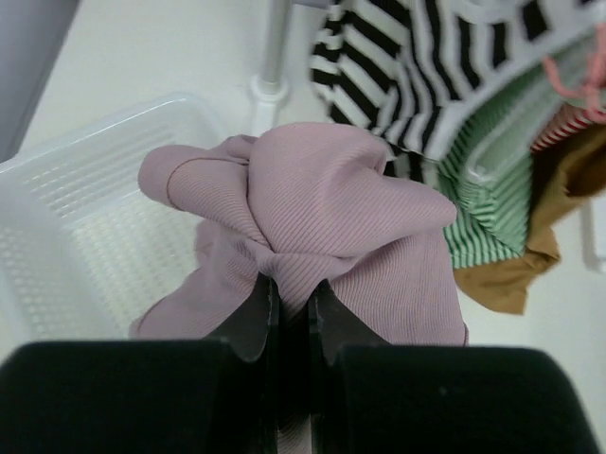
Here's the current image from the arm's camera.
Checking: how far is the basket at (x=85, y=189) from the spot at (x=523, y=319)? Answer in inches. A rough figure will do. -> approx. 23in
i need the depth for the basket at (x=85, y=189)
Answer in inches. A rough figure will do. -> approx. 17in
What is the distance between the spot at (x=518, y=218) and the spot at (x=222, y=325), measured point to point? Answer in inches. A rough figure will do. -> approx. 18in
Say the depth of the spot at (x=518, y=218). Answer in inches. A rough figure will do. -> approx. 18in
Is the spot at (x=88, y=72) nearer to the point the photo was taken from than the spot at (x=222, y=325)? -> no
